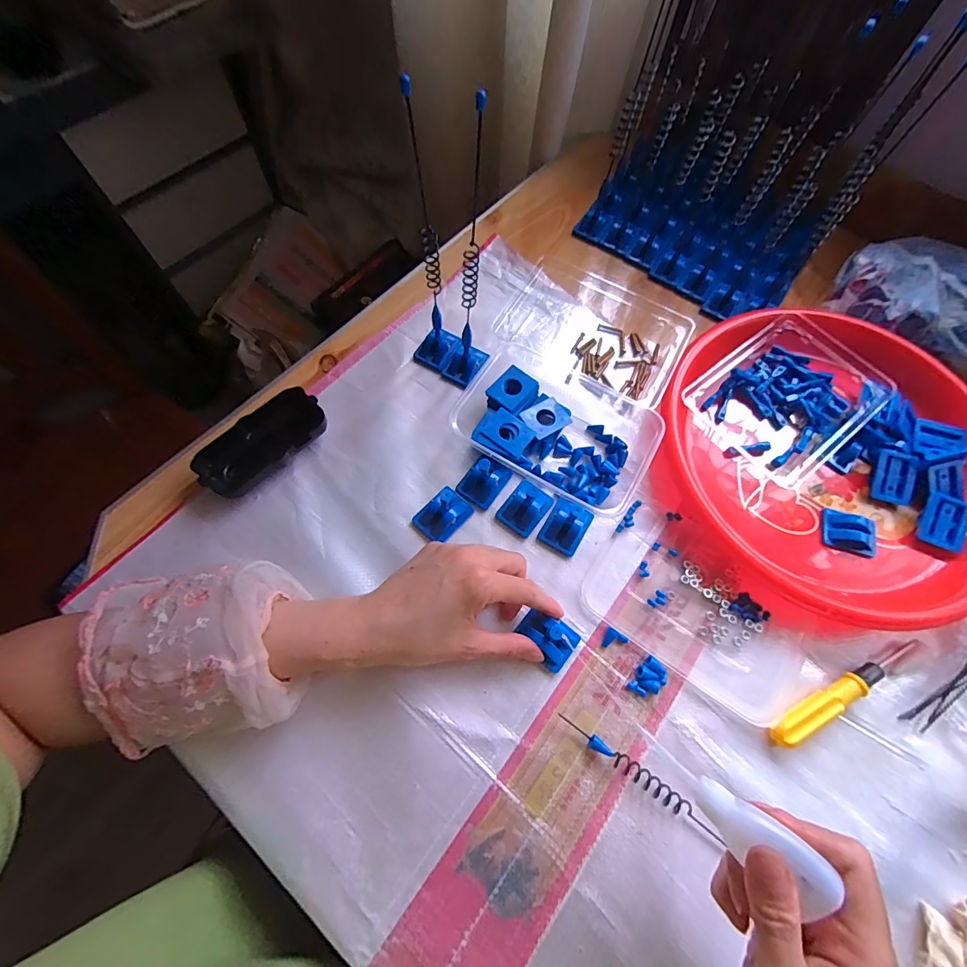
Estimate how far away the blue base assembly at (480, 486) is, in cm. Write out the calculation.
Edge pixels: (497, 462), (467, 502)
Physical size ≈ 4.3 cm
Apparent size = √((497 - 467)² + (502 - 462)²) = 50 px
Focal length ≈ 440 px
Distance from the camera = focal length · physical size / apparent size = 440 · 4.3 / 50 = 37.8 cm
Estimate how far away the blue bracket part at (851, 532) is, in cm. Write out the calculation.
Edge pixels: (820, 526), (875, 539)
Physical size ≈ 4.8 cm
Apparent size = √((875 - 820)² + (539 - 526)²) = 57 px
Distance from the camera = focal length · physical size / apparent size = 440 · 4.8 / 57 = 37.1 cm
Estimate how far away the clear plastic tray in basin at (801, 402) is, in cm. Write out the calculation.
Edge pixels: (738, 487), (886, 375)
Physical size ≈ 17.5 cm
Apparent size = √((886 - 738)² + (487 - 375)²) = 186 px
Distance from the camera = focal length · physical size / apparent size = 440 · 17.5 / 186 = 41.4 cm
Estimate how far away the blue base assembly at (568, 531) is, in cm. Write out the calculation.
Edge pixels: (577, 504), (552, 550)
Physical size ≈ 4.4 cm
Apparent size = √((577 - 552)² + (550 - 504)²) = 52 px
Distance from the camera = focal length · physical size / apparent size = 440 · 4.4 / 52 = 37.2 cm
